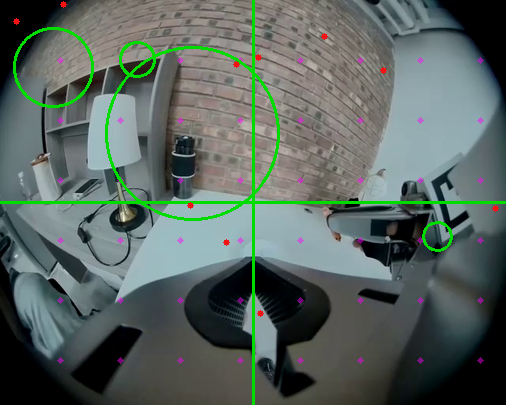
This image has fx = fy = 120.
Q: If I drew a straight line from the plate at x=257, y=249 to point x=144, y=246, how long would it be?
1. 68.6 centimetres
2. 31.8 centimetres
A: 2.
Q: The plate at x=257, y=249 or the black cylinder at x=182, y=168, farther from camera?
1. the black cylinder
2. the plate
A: 1.
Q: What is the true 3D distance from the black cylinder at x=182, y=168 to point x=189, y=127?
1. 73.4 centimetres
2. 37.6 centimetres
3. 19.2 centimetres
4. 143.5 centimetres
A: 3.
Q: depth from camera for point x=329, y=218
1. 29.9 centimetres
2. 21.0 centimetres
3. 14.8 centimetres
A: 3.
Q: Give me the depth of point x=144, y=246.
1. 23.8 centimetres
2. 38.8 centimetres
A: 1.
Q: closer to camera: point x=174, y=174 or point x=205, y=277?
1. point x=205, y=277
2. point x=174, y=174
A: 1.
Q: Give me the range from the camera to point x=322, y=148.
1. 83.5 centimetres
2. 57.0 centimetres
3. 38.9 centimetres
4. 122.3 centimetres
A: 2.
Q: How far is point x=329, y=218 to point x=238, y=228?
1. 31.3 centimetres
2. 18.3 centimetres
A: 1.
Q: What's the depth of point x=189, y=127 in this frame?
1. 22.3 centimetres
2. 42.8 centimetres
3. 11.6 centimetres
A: 2.
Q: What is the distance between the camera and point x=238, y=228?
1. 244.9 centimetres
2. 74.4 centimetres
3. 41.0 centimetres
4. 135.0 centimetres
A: 3.
